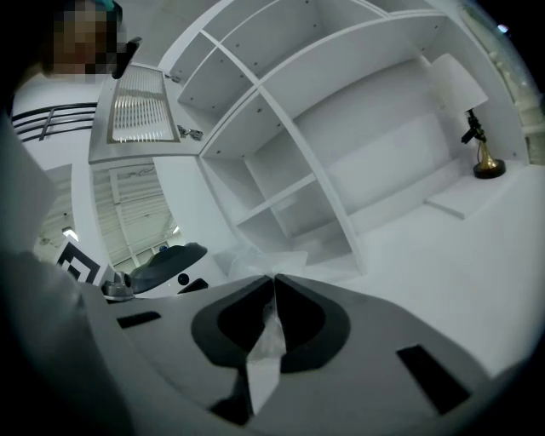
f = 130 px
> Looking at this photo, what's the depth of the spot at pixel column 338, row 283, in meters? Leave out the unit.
0.274
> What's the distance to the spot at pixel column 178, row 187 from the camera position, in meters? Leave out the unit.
1.015
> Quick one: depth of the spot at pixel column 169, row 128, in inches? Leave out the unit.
12.0
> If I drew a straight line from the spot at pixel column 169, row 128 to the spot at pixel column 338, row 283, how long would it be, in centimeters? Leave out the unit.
67.5
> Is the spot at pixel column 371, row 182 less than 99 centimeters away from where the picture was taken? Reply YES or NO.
YES
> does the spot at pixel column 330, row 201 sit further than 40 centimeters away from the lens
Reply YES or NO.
NO
